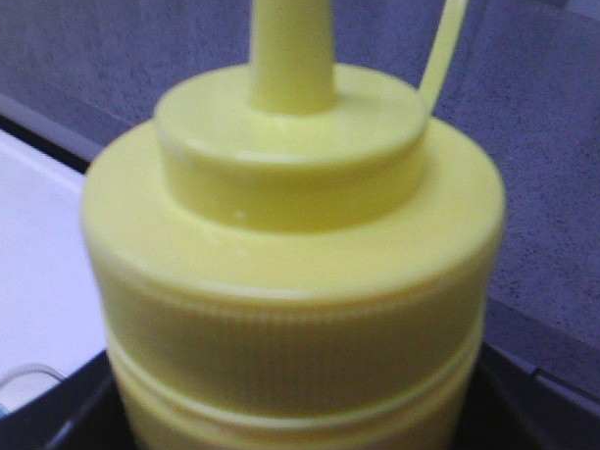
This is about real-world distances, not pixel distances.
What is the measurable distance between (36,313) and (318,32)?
36.8cm

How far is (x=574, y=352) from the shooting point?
295mm

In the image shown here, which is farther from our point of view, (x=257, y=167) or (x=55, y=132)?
(x=55, y=132)

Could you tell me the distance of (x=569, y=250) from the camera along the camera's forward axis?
0.33 meters

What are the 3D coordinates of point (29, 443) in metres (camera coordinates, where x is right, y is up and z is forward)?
(-0.033, -0.027, 0.060)

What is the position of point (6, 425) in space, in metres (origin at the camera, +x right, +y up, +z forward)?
(-0.039, -0.026, 0.064)

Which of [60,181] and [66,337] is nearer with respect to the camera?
[66,337]

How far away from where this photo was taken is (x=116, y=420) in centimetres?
7.1

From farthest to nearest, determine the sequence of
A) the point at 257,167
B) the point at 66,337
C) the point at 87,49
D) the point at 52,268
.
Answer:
the point at 87,49 > the point at 52,268 > the point at 66,337 > the point at 257,167

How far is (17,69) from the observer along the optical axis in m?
0.41

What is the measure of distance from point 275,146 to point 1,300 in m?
0.38

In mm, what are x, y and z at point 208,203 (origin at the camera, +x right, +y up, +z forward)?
(-11, 3, 60)

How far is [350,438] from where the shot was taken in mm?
63

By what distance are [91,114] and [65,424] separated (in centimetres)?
37.9

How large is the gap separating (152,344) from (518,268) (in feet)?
1.01

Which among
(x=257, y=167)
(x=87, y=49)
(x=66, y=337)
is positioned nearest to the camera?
(x=257, y=167)

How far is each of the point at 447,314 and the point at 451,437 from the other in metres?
0.02

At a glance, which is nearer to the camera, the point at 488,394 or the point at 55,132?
the point at 488,394

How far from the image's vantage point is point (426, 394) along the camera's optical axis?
68 mm

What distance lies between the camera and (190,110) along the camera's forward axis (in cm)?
6.6

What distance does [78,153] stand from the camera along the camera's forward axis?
18.02 inches

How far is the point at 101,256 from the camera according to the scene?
60 millimetres

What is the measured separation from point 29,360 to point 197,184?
33.7cm
